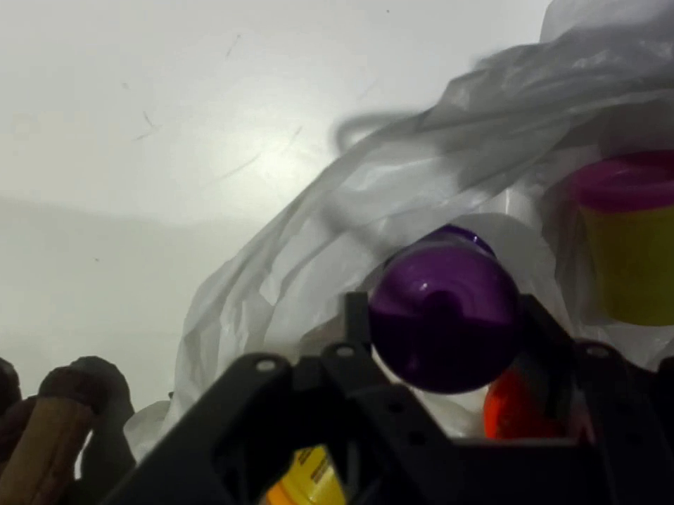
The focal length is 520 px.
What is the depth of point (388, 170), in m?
0.161
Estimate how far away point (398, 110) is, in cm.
22.1
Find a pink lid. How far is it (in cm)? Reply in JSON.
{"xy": [651, 193], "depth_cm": 17.0}
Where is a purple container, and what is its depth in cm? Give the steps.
Position in the image: (440, 280)
Opposite edges: (399, 252), (491, 381)
Apparent size = sqrt((491 - 399)^2 + (381 - 252)^2) = 158 px
Real size ≈ 4.8 cm
Distance from the camera = focal length * real size / apparent size = 520 * 4.8 / 158 = 15.8 cm
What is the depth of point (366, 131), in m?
0.224
